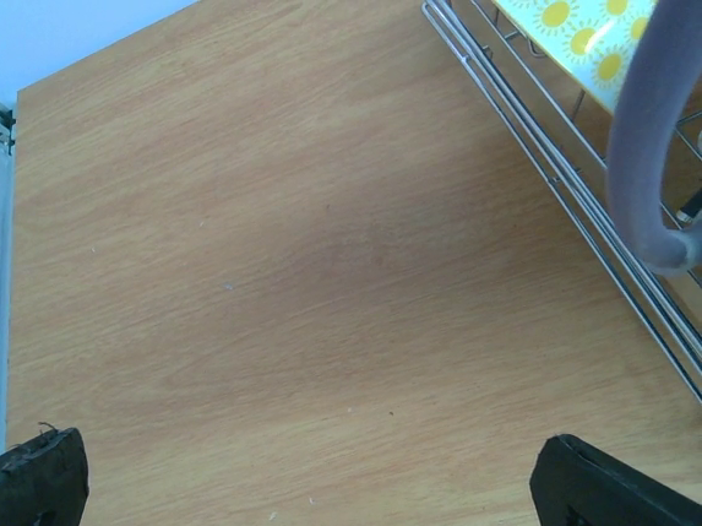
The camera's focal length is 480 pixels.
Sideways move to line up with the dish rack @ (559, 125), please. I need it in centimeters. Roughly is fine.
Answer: For the dish rack @ (559, 125): 16cm right.
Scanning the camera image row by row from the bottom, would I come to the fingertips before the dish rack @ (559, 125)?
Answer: Yes.
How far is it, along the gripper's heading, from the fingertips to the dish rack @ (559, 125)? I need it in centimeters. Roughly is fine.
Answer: 26cm.
